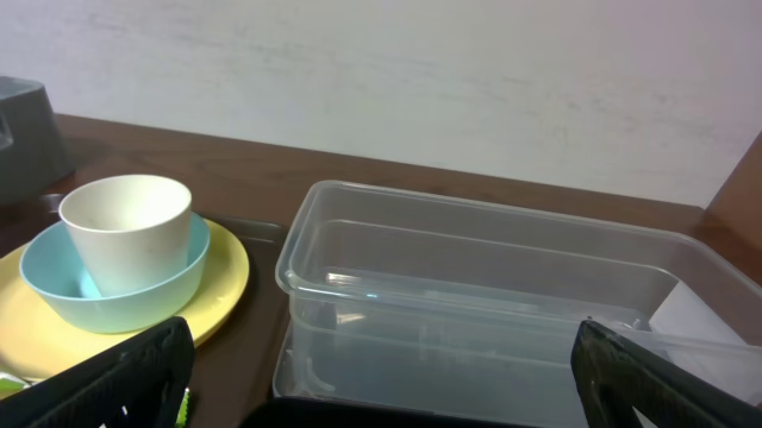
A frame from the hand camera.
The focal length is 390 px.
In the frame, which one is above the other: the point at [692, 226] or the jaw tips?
the point at [692, 226]
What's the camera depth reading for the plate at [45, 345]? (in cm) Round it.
25
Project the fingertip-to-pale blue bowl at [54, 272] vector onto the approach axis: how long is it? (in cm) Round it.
15
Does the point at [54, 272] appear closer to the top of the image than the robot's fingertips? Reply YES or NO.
YES
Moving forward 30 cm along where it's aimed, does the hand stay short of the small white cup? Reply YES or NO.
NO
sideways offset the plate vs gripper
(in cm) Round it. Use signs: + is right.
-22
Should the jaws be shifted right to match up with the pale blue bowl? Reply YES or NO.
NO
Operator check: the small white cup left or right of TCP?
left
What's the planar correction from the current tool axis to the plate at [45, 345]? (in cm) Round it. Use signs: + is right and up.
-22, -11
